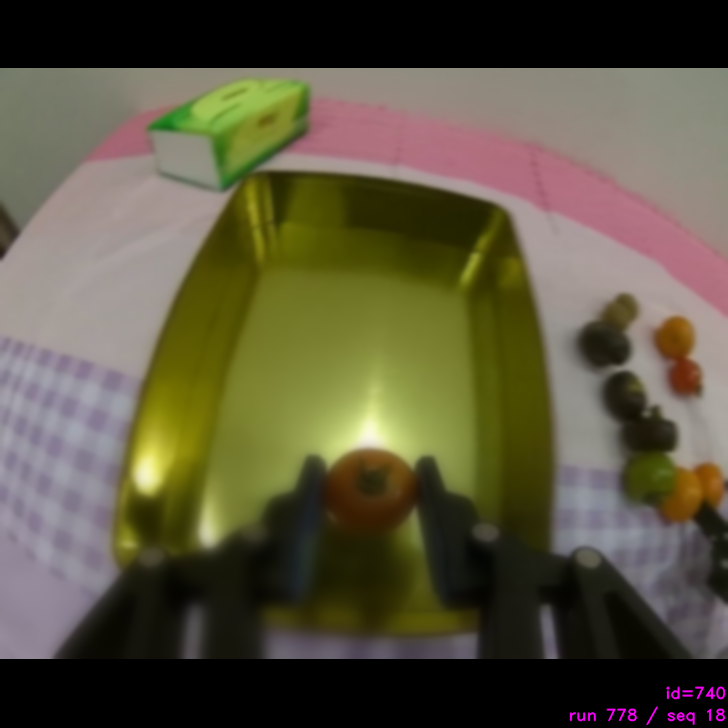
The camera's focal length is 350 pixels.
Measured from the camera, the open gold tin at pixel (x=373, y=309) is 0.212 m away.
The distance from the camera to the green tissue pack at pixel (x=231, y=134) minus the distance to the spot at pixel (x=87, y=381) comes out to 0.052 m.
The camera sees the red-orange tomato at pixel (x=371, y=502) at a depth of 0.100 m.
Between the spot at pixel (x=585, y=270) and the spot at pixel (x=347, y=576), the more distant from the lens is the spot at pixel (x=585, y=270).
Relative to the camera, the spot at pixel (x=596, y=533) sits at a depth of 0.158 m.
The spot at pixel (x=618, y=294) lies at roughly 0.231 m from the camera.
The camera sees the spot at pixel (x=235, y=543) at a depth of 0.073 m.
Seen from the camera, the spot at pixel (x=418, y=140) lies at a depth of 0.322 m.
